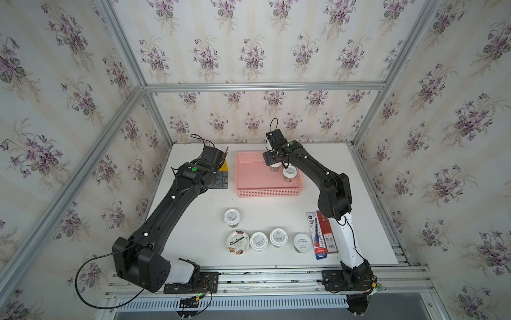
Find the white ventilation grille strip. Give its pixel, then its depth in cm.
(301, 303), 70.9 cm
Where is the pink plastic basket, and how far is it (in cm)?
(252, 180), 104.6 cm
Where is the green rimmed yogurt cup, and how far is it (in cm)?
(302, 242), 78.8 cm
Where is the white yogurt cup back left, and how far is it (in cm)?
(232, 217), 84.8 cm
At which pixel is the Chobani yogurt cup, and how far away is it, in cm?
(238, 242), 79.9 cm
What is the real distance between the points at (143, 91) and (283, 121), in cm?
74.8
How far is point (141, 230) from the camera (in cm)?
42.2
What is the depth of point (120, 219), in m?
0.819
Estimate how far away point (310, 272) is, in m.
0.780
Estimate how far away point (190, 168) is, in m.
0.535
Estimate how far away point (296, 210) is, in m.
0.948
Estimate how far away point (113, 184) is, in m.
0.784
